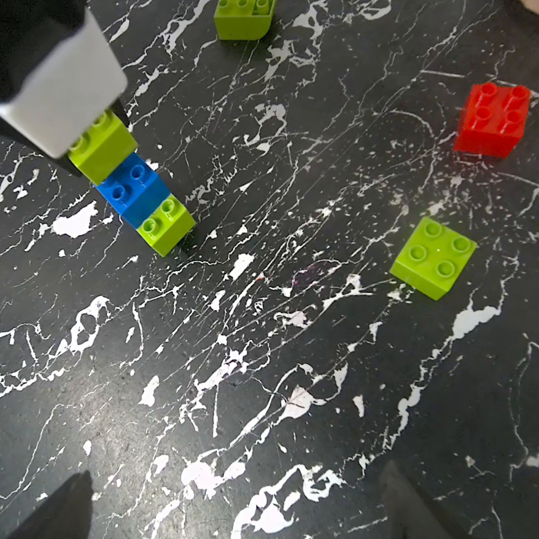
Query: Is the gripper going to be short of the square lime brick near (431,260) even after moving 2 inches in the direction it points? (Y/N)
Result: Y.
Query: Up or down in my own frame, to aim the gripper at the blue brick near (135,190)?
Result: Up.
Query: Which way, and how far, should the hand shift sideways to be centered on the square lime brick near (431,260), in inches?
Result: 4.2 inches to the right.
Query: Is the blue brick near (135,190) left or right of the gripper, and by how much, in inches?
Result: 2.5 inches to the left.
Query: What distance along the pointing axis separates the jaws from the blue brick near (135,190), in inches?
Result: About 5.7 inches.
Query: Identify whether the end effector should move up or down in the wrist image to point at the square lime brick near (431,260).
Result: Up.
